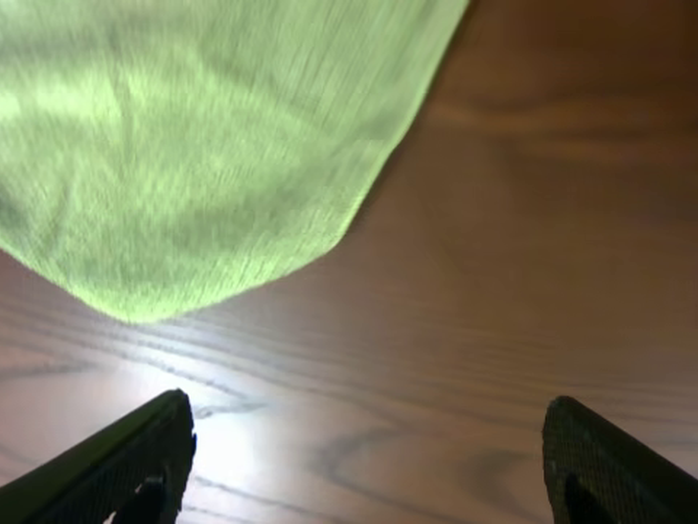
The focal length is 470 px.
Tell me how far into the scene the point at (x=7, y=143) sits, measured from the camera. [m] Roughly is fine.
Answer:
It's about 0.27 metres away.
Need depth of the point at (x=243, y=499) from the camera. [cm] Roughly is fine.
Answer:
30 centimetres.
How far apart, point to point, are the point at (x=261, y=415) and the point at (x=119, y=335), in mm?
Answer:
About 98 millimetres.
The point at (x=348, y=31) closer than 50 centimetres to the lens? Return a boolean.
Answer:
True
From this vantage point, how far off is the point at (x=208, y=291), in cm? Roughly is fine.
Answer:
28 centimetres.
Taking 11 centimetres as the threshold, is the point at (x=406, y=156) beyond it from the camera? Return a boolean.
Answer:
True
